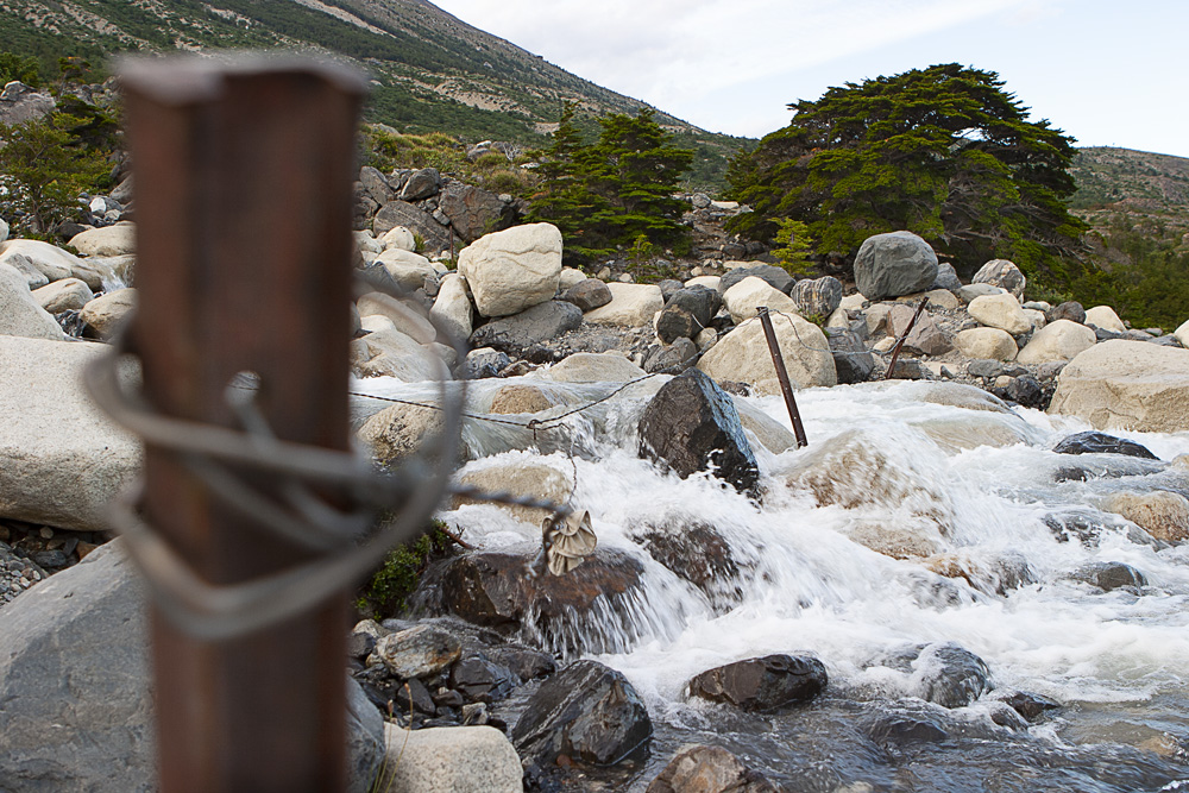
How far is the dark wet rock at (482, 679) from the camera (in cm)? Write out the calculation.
Edge pixels: (448, 682), (515, 682)
True span ≈ 36.9 cm
Span in pixels = 515 − 448 = 67 px
Focal length ≈ 800 px
Distance = focal length × true span / span in pixels = 800 × 36.9 / 67 = 440.6 cm
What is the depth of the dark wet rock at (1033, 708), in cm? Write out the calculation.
Edge pixels: (1000, 698), (1059, 705)
True span ≈ 34.0 cm
Span in pixels = √((1059 − 1000)² + (705 − 698)²) = 59 px
Distance = focal length × true span / span in pixels = 800 × 34.0 / 59 = 461.0 cm
